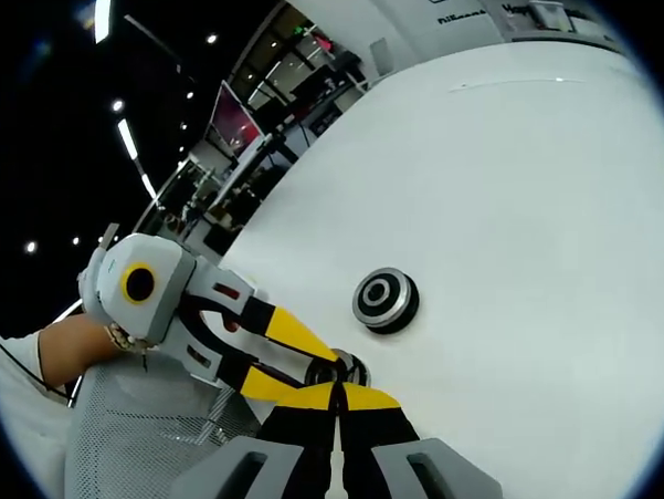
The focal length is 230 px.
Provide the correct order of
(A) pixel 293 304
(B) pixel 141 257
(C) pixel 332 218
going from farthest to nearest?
1. (C) pixel 332 218
2. (A) pixel 293 304
3. (B) pixel 141 257

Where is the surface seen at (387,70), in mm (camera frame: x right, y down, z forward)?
(494, -1689, 1669)

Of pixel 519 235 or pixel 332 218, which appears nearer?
pixel 519 235

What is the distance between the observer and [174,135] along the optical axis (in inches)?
139.51

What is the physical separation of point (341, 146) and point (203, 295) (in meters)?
0.423

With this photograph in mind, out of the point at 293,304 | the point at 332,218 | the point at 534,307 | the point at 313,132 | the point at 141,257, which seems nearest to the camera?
the point at 534,307

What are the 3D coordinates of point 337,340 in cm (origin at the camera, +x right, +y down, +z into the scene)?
(0.4, 6.9, 16.8)

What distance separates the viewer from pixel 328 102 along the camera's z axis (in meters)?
1.903

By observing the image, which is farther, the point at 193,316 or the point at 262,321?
the point at 193,316

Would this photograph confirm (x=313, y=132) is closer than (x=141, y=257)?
No

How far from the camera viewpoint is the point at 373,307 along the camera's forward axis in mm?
141

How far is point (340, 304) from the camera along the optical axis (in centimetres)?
18.9

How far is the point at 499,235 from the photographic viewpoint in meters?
0.130

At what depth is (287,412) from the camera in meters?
0.066

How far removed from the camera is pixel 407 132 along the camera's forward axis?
1.045 ft

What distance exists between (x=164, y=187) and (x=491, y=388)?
5850mm

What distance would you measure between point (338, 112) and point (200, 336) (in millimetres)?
2326

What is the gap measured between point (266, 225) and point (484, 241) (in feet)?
1.294

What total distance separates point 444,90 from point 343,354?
0.501 meters

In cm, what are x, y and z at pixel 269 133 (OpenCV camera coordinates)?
(-18.3, -34.0, 60.4)

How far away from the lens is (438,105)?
320 mm

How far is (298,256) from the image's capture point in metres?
0.285

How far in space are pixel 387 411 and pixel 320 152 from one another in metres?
0.570
